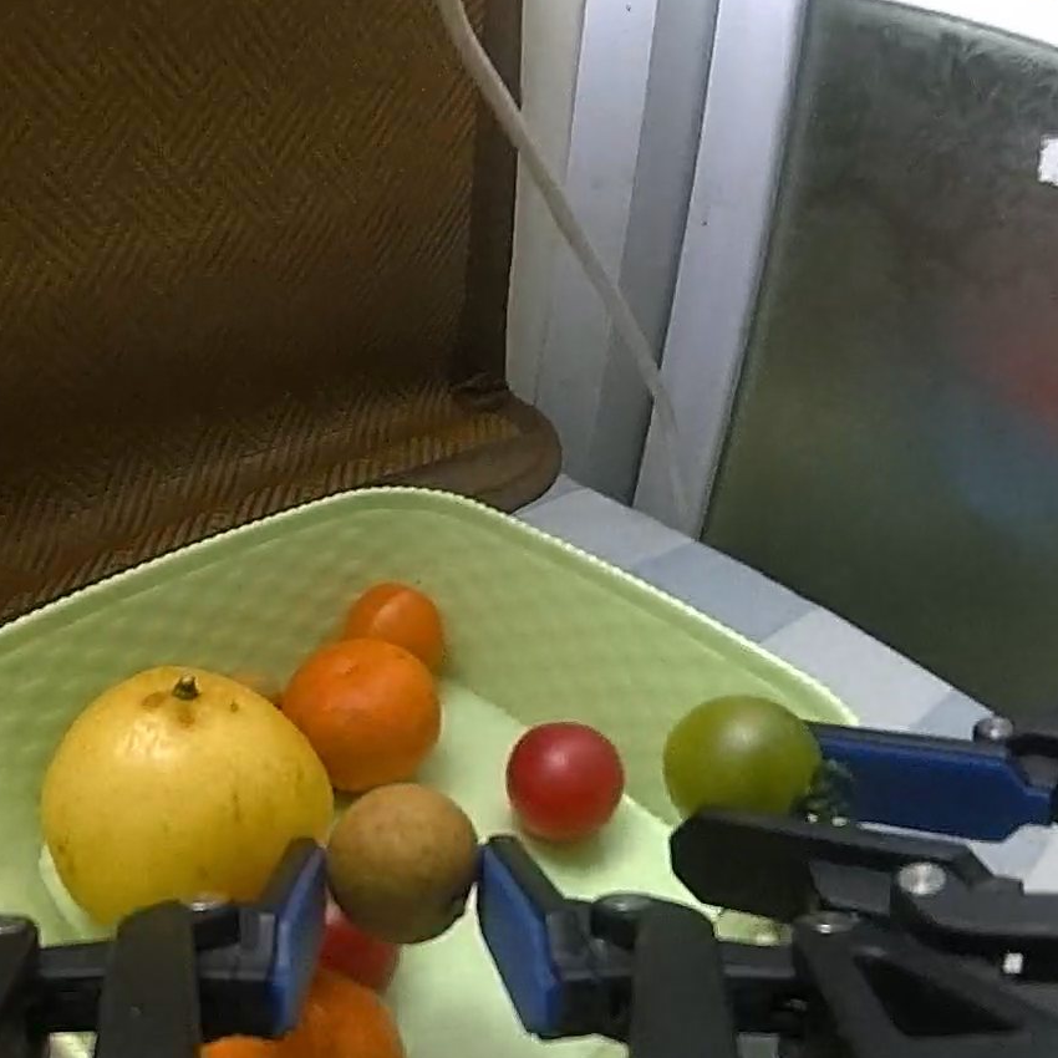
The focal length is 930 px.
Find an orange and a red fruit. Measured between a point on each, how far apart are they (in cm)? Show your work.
Orange: pixel (361, 701), depth ≈ 22.0 cm
Red fruit: pixel (561, 779), depth ≈ 21.0 cm
Gap in the image plane ≈ 5.0 cm
Depth gap = 22.0 - 21.0 = 1.0 cm
Straight-line distance = √(gap in the image plane² + depth gap²) = √(5.0² + 1.0²) = 5.1 cm
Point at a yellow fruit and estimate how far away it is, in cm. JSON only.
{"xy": [181, 786], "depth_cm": 17.2}
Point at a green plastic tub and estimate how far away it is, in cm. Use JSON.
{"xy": [554, 634], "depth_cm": 25.1}
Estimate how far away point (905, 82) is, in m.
0.287
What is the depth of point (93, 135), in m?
0.251
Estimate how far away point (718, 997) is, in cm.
7.8
